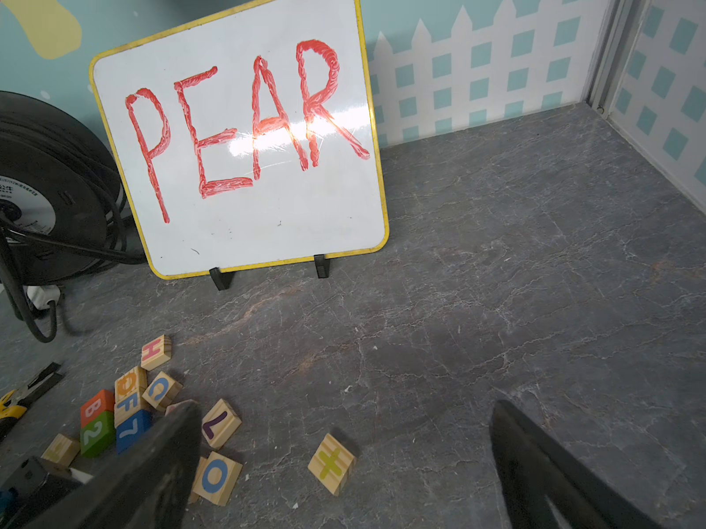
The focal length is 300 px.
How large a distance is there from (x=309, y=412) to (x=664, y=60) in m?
0.599

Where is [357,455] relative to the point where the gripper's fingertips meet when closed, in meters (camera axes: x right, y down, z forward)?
(0.005, 0.106, 0.165)

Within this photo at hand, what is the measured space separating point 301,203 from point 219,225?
12.1 centimetres

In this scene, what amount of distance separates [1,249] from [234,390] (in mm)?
371

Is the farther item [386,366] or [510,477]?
[386,366]

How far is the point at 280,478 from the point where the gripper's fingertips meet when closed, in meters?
0.221

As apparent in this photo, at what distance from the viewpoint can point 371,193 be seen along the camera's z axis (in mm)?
357

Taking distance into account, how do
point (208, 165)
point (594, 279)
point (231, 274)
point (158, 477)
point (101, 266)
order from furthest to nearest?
point (101, 266) → point (231, 274) → point (208, 165) → point (594, 279) → point (158, 477)

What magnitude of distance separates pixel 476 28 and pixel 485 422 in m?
0.508

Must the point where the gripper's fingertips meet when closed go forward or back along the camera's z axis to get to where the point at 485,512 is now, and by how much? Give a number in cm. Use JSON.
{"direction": "forward", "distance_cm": 12.4}

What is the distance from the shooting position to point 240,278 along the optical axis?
432 mm

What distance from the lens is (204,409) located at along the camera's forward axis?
0.322 m

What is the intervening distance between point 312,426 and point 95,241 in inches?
17.76

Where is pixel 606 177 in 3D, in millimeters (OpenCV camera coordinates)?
(319, -103, 379)

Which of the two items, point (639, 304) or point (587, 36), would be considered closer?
point (639, 304)

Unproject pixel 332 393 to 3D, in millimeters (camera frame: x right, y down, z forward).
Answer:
(-21, 120, 299)

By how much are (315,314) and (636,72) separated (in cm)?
56.8

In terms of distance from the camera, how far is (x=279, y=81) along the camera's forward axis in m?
0.338

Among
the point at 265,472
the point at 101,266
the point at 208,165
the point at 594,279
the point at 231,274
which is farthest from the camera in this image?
the point at 101,266

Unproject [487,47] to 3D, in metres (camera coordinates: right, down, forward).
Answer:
(0.214, -0.323, 0.468)

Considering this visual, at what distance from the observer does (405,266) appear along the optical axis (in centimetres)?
37.3

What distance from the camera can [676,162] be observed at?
39.8 centimetres

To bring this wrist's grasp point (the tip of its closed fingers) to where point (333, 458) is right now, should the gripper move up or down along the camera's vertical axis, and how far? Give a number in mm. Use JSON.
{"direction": "down", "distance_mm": 103}

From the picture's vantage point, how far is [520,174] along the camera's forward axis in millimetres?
419

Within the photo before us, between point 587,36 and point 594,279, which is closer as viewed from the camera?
point 594,279

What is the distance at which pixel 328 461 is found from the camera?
251mm

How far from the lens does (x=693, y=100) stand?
1.184 ft
